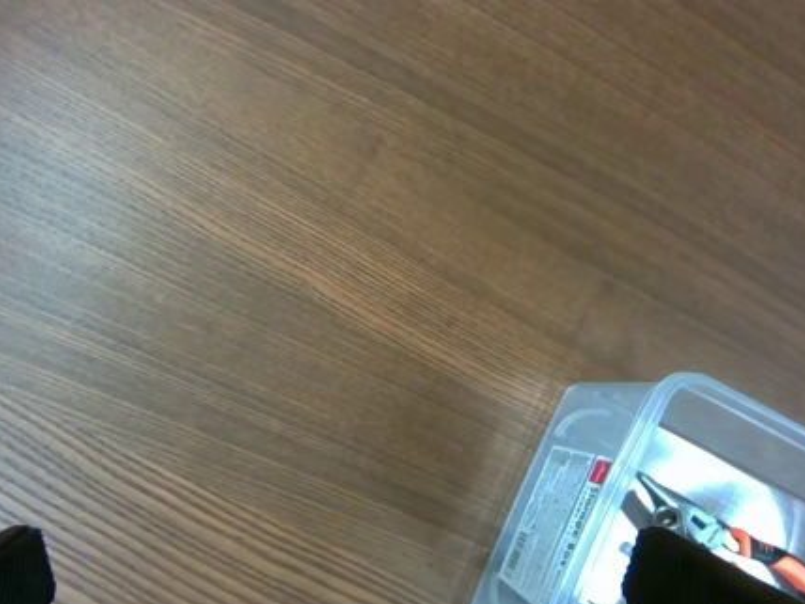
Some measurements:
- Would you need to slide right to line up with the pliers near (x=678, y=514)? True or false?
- true
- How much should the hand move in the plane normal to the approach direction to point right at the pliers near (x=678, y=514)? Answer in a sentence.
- It's 213 mm to the right and 196 mm down in the gripper's frame.
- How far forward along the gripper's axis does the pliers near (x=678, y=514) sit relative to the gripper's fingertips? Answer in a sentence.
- The pliers near (x=678, y=514) are 228 mm ahead.
